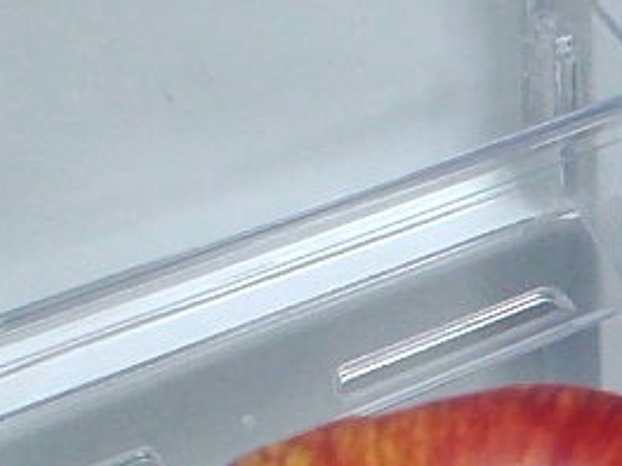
**Relative to the camera, is the spot at pixel (293, 448) farther off than the spot at pixel (243, 57)? (yes/no)**
No

**Tell me how far it is between the spot at pixel (71, 361) and the spot at pixel (243, 57). (Unit: metres)**
0.113 m

**farther from camera: the spot at pixel (71, 361) than the spot at pixel (316, 438)? (yes/no)**
Yes

**Please give distance of the spot at pixel (444, 274) from the spot at pixel (140, 457). (Unit: metres)**
0.117 m

**Please report the distance between the lens and the spot at pixel (45, 413). (Unit: metres)**
0.378 m

